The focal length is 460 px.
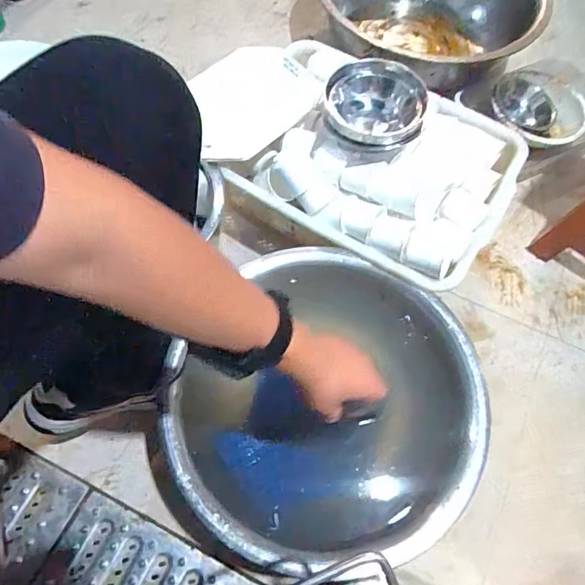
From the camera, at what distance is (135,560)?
711 mm

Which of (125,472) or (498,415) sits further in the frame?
(498,415)

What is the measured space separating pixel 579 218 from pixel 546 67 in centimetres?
49.5

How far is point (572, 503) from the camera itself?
2.560 ft

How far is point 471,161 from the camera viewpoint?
2.784 feet

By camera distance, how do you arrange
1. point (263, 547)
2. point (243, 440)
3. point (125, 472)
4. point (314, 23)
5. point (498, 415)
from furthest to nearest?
point (314, 23)
point (498, 415)
point (125, 472)
point (243, 440)
point (263, 547)

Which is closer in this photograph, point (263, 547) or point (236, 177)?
point (263, 547)

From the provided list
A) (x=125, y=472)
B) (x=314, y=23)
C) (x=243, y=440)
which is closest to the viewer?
(x=243, y=440)

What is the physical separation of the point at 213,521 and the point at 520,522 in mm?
522

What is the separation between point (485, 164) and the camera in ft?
2.807

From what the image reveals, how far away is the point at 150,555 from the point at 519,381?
27.57 inches

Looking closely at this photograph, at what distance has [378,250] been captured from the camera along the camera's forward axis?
74.7cm

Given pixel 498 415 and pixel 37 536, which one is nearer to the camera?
pixel 37 536

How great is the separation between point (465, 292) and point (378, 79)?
0.434 metres

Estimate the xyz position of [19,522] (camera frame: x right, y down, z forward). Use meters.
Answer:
(-0.423, 0.357, 0.716)

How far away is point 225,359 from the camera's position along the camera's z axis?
462 mm

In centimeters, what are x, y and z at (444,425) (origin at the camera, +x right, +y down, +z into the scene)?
(21.6, 18.9, 65.4)

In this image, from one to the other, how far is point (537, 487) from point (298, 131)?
0.742 metres

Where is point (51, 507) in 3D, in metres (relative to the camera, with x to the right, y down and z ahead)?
(-0.383, 0.341, 0.733)

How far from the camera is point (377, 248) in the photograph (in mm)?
748

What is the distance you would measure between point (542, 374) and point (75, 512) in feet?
2.766

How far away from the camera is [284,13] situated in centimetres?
130.2

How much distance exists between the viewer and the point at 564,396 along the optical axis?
33.41 inches
